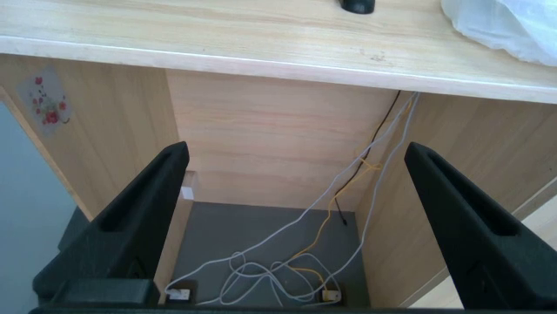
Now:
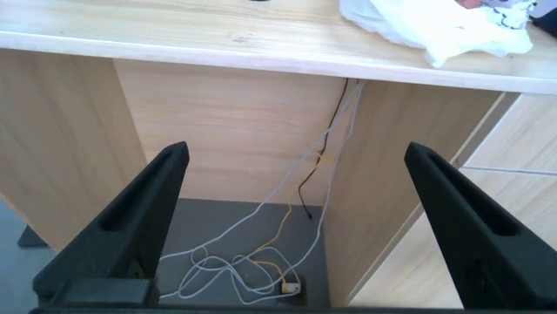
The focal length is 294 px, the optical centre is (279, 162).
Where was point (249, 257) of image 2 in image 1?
[287, 264]
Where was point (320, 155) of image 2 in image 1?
[365, 162]
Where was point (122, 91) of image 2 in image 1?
[170, 97]
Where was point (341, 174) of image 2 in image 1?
[385, 181]
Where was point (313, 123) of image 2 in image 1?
[359, 130]
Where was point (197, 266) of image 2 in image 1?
[236, 272]
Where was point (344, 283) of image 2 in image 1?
[392, 292]
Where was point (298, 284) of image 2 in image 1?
[338, 292]
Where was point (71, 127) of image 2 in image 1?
[134, 137]
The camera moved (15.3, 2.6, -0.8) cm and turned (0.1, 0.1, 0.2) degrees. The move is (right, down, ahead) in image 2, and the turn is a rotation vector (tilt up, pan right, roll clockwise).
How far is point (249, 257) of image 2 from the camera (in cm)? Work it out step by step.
Match in image 1: (287, 264)
Lens distortion: small
Without the rotation = (287, 264) rotated by (-0.1, -0.1, -0.2) degrees = (287, 265)
Shift in x = 287 - 249 = 38 px
Pixels from centre = 287 - 279 = 8 px
Depth = (focal length * move right - pixels from centre * move ahead) / shift = (294 * 15.3 - 8 * (-0.8)) / 38 = (4498.2 - (-6.4)) / 38 = 4504.6 / 38 = 118.5 cm
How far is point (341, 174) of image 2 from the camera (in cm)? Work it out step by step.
Match in image 1: (385, 181)
Lens distortion: small
Without the rotation = (385, 181) rotated by (-0.1, -0.1, -0.2) degrees = (384, 181)
Shift in x = 384 - 341 = 43 px
Pixels from centre = 384 - 279 = 105 px
Depth = (focal length * move right - pixels from centre * move ahead) / shift = (294 * 15.3 - 105 * (-0.8)) / 43 = (4498.2 - (-84)) / 43 = 4582.2 / 43 = 106.6 cm
